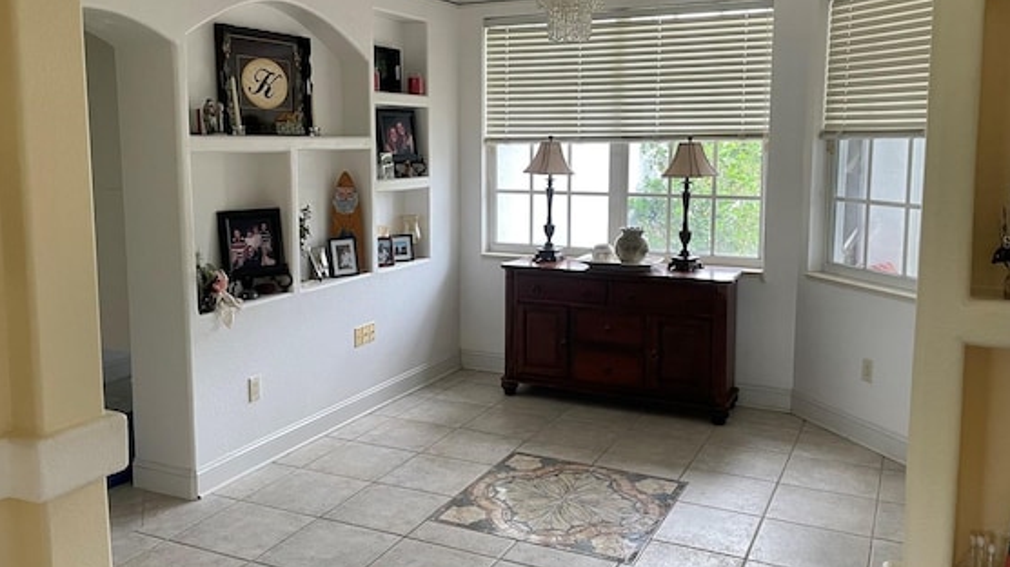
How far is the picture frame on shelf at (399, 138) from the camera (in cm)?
524.2
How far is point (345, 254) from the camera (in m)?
4.785
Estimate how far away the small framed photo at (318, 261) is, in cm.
465.0
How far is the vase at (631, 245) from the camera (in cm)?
497.7
